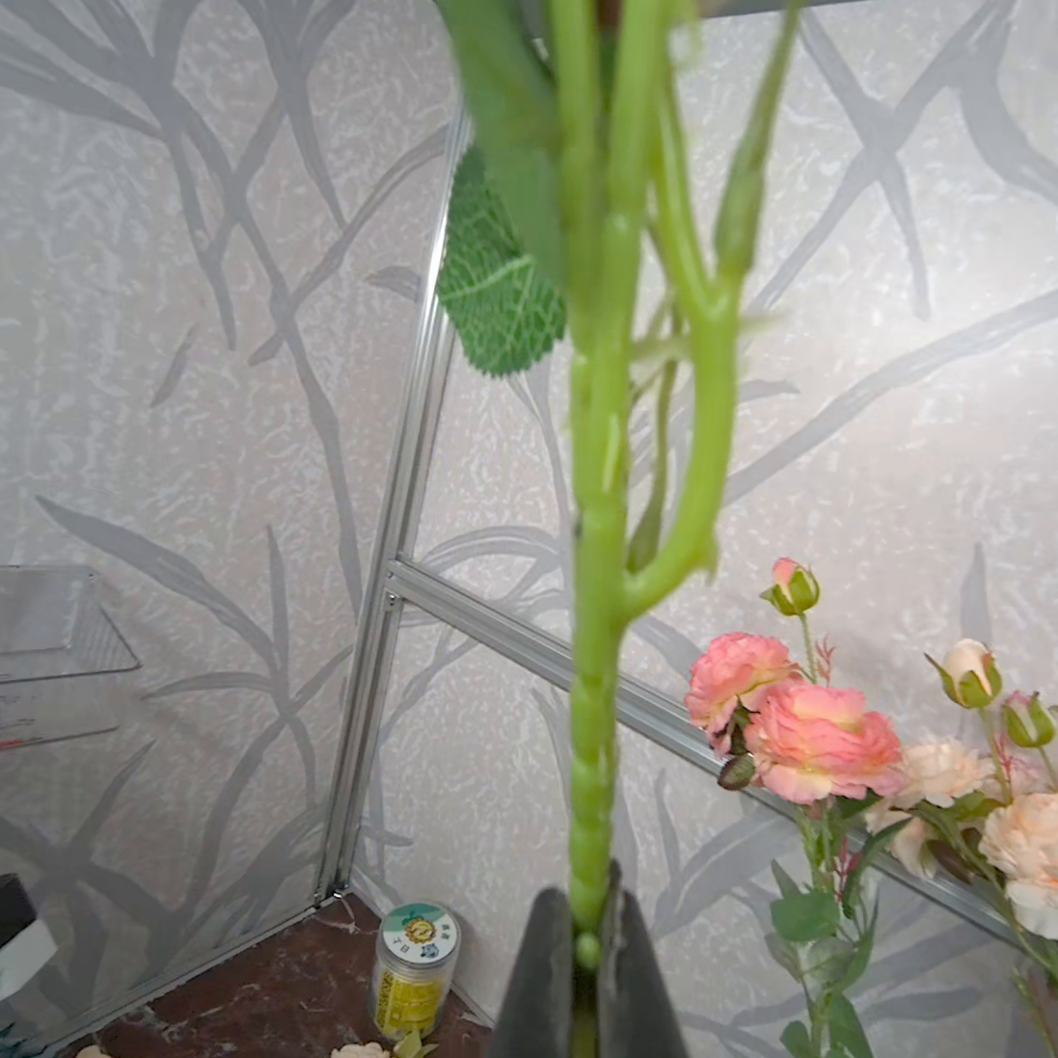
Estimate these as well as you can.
How much is the width of the jar?
A: 115 millimetres B: 76 millimetres
B
